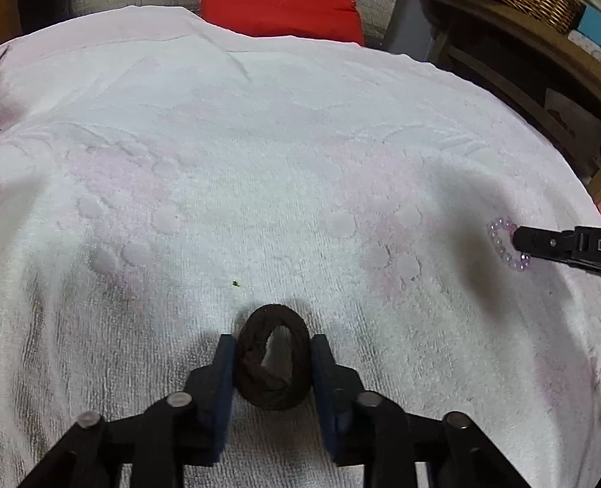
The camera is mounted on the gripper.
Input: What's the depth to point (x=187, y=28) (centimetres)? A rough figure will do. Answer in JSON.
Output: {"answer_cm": 33}
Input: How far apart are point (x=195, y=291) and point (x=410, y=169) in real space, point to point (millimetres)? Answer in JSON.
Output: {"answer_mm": 175}
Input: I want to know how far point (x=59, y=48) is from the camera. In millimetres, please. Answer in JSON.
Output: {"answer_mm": 257}
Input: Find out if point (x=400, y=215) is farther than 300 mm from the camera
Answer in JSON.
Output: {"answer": false}
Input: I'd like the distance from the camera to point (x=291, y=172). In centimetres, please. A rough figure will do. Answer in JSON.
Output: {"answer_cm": 19}
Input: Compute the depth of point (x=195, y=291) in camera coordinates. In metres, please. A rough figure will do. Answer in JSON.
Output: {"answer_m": 0.13}
